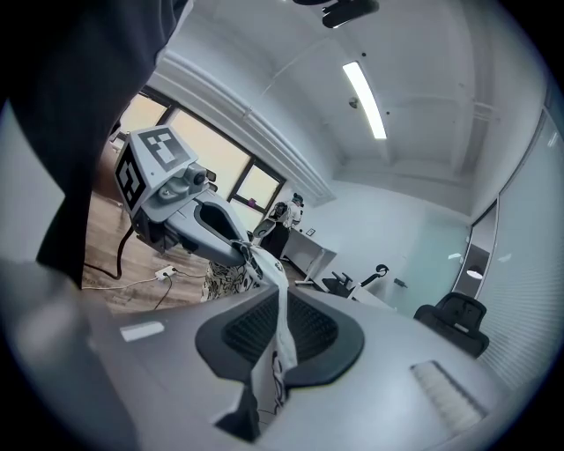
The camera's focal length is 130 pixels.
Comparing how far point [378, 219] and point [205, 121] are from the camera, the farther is point [378, 219].
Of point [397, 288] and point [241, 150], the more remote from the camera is point [241, 150].
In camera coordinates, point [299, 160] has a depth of 2.22 meters.
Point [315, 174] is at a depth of 2.46 meters.
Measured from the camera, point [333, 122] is 2.39 meters away.
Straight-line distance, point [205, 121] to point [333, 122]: 2.52 meters.
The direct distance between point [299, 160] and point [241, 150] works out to 1.13 meters.
